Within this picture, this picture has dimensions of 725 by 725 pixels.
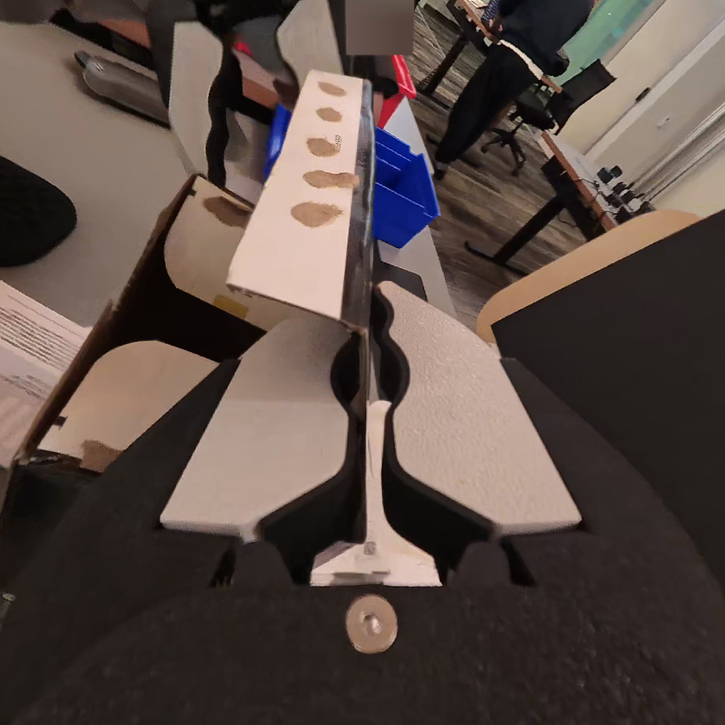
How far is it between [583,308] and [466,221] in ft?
8.657

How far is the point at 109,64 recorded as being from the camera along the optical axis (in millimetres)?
592

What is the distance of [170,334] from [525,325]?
359 millimetres

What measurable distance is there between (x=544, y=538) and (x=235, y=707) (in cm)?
4.3

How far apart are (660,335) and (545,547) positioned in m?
0.380

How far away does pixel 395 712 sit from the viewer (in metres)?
0.047

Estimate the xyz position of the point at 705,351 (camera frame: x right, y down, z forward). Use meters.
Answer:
(0.272, -0.012, 0.339)

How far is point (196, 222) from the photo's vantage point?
203 mm

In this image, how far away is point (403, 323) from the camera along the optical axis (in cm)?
10.6

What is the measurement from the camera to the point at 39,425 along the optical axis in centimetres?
16.2

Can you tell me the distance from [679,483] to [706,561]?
5.0 centimetres

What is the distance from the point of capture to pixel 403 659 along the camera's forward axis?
0.051 meters

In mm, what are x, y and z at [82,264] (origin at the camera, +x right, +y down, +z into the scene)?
(-287, -107, 447)

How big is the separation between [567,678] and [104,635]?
0.172 ft

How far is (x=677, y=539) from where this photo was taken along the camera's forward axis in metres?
0.064

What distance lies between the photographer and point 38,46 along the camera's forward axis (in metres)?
0.572

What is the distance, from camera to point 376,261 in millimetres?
730

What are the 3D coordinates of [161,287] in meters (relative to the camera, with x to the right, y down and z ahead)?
(-0.090, -0.036, 0.196)
